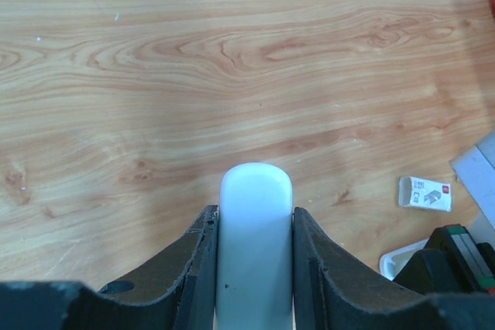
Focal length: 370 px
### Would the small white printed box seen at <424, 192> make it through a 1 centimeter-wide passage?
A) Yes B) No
B

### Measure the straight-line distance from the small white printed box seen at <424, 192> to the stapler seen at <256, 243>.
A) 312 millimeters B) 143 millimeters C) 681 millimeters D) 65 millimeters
A

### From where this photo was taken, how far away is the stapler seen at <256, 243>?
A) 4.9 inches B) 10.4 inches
A

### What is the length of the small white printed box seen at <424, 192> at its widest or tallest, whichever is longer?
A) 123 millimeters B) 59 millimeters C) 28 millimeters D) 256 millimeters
B

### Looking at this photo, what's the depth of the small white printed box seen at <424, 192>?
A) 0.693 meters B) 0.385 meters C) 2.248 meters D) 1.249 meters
B

